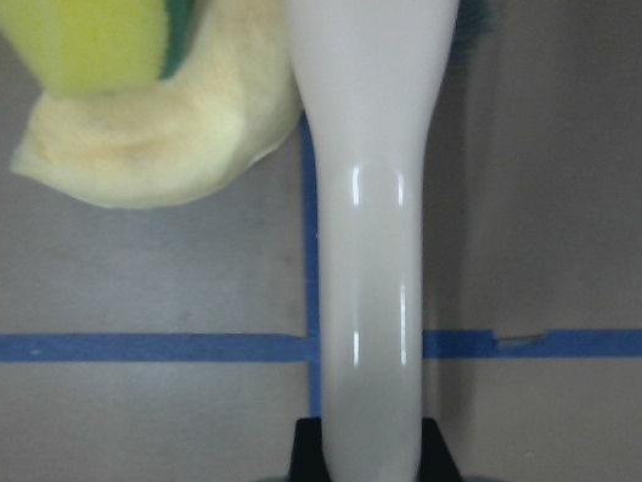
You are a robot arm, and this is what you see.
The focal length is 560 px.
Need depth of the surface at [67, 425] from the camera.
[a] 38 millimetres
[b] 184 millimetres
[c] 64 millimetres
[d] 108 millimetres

b

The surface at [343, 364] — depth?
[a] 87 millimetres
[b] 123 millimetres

b

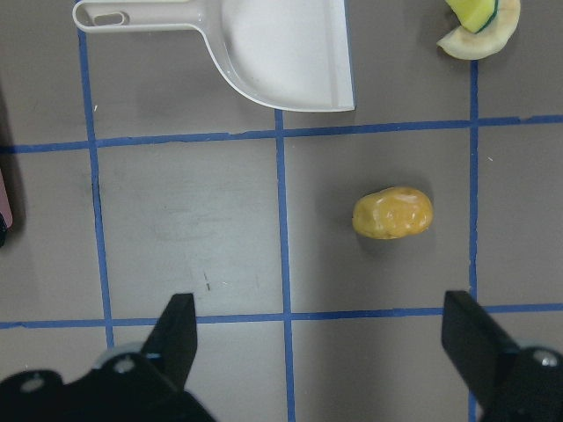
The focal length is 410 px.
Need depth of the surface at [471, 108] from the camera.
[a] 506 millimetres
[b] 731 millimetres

a

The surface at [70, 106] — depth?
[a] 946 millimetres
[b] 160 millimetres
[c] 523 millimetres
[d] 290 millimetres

c

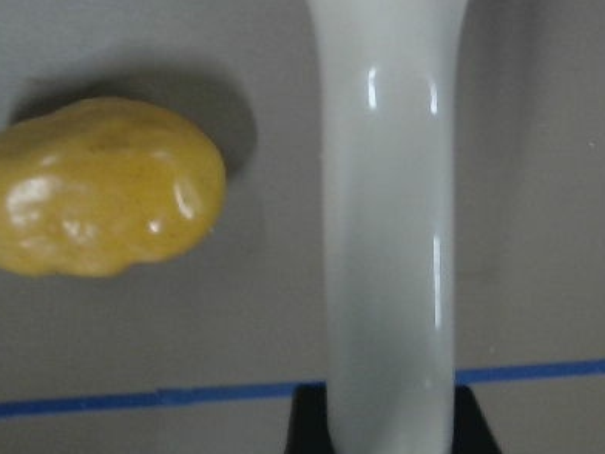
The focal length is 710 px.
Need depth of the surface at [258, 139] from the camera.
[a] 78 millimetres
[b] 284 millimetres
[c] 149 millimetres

b

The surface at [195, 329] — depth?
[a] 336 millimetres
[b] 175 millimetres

a

